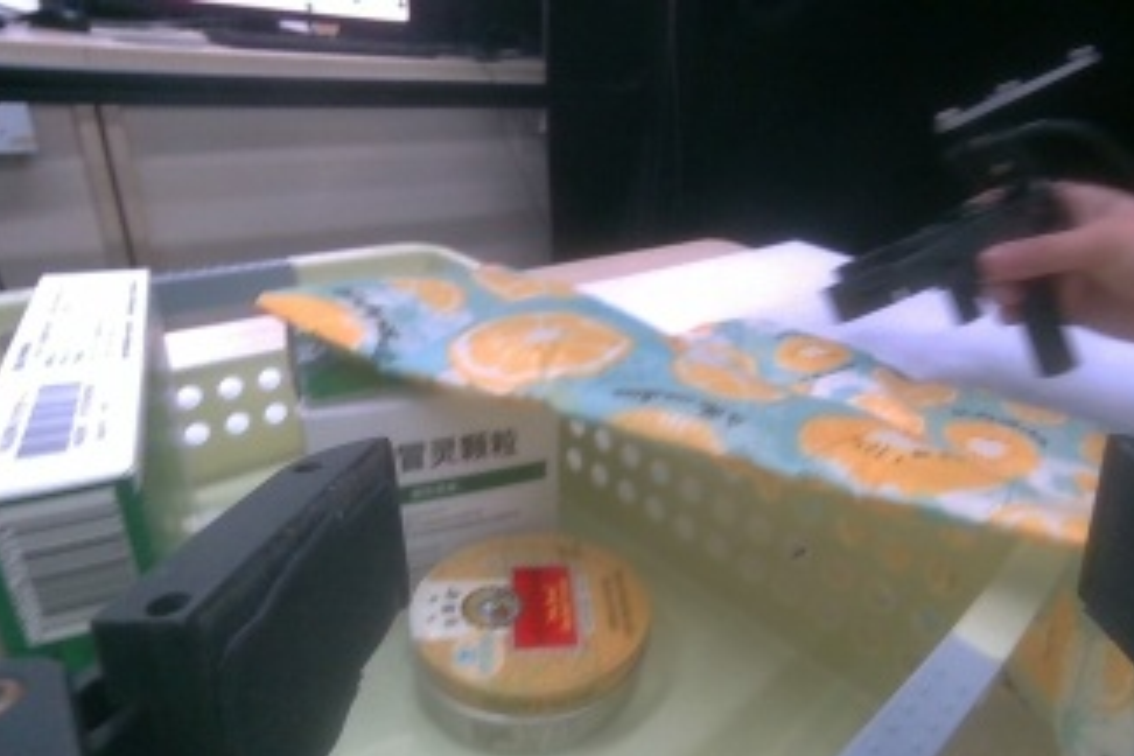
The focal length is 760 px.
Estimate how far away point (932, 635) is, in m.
0.217
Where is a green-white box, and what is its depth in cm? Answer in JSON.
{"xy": [64, 495], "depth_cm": 14.0}
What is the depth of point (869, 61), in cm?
110.8
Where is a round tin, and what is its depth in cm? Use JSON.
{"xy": [530, 617], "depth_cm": 22.2}
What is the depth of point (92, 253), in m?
1.294
